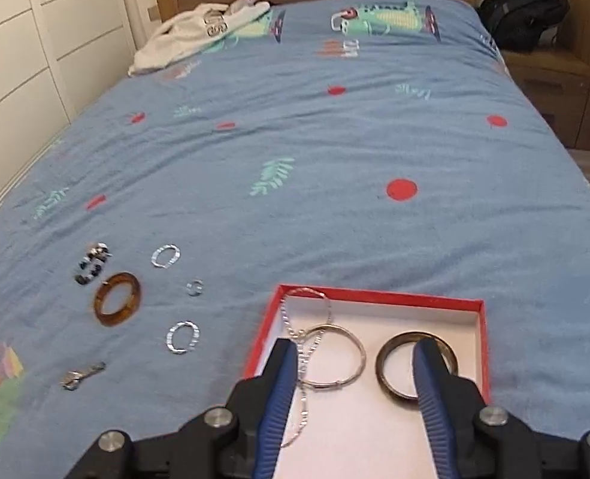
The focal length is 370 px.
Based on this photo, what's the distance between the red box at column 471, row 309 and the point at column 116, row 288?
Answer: 44.0 cm
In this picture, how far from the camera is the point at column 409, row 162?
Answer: 54.8 cm
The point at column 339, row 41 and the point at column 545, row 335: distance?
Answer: 108.8 cm
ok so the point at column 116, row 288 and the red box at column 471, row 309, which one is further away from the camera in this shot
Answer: The point at column 116, row 288
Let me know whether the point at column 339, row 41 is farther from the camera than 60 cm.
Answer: Yes
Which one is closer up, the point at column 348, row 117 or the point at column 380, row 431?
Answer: The point at column 380, row 431
